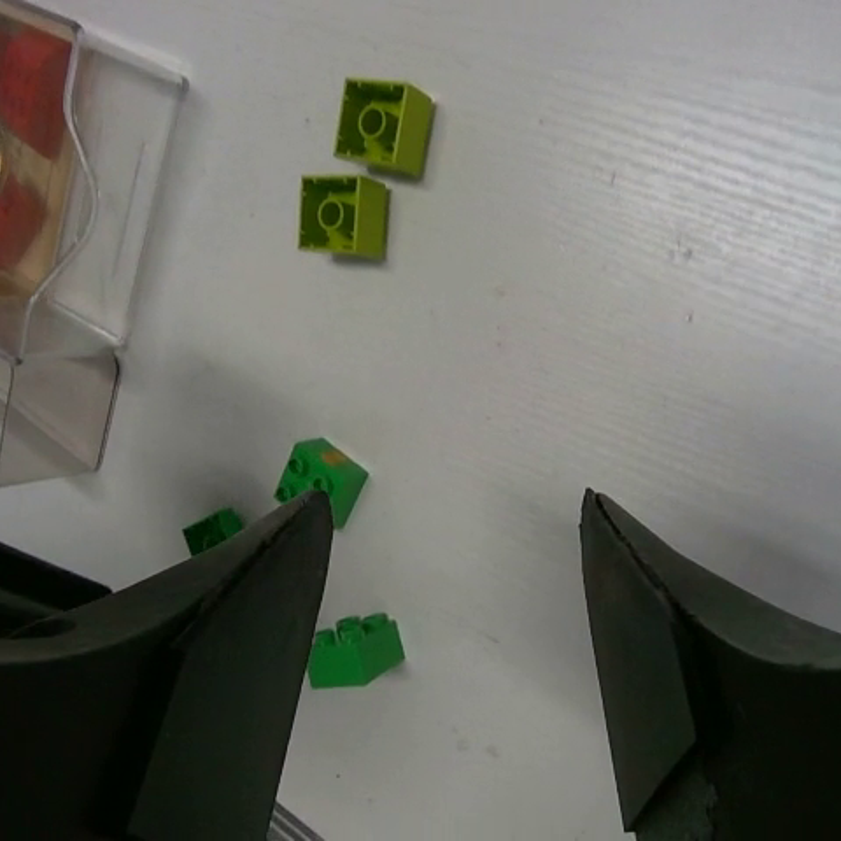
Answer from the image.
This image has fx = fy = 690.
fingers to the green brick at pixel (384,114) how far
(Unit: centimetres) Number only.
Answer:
19.3
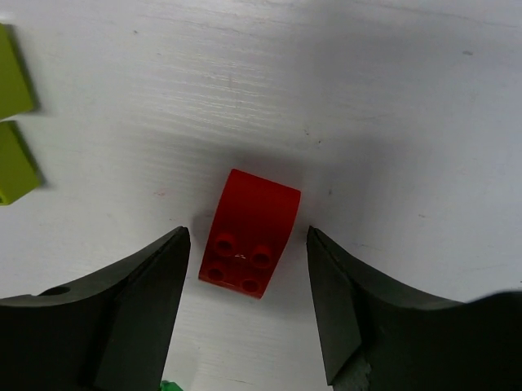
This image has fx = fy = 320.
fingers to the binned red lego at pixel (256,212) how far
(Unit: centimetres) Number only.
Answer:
2.3
